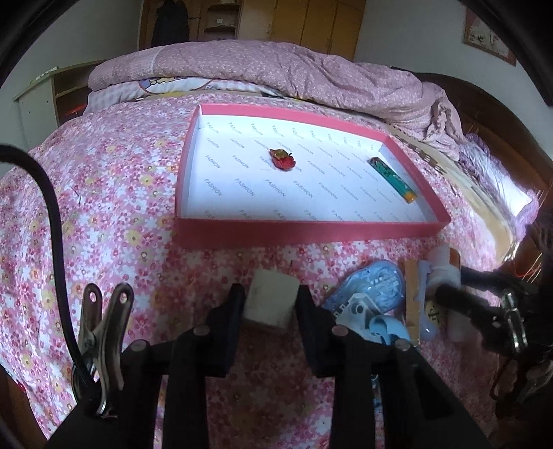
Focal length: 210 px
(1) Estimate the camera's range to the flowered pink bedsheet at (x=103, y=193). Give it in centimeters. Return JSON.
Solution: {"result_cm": 14.8}
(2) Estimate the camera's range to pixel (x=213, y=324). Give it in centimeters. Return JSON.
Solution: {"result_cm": 8.3}
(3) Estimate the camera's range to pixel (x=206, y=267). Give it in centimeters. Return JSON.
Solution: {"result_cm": 13.3}
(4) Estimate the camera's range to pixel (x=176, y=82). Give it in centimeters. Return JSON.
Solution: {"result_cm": 52.1}
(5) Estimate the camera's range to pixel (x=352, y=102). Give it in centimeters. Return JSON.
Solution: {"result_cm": 57.8}
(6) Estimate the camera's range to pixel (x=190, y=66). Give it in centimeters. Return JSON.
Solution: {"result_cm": 48.6}
